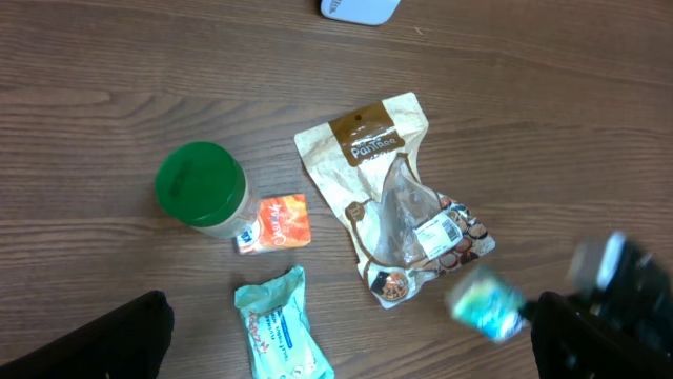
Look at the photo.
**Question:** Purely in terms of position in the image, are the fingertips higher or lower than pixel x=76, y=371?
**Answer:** higher

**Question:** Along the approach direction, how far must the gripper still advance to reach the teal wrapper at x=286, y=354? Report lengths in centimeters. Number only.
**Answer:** 15.8

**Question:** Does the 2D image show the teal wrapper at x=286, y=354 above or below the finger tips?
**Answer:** below

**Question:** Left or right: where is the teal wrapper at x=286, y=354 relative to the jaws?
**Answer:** left

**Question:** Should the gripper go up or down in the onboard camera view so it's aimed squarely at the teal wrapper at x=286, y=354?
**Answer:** down

